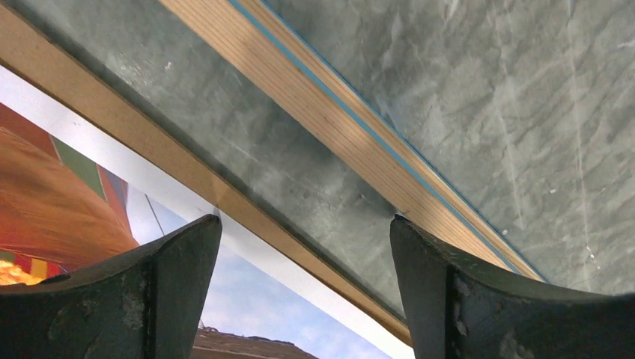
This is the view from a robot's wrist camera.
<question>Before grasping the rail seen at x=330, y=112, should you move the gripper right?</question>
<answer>yes</answer>
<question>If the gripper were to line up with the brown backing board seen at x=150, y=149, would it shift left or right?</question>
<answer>left</answer>
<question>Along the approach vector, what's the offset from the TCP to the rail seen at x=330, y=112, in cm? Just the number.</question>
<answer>2.4</answer>
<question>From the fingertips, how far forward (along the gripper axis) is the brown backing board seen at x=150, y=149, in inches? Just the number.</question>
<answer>0.6</answer>
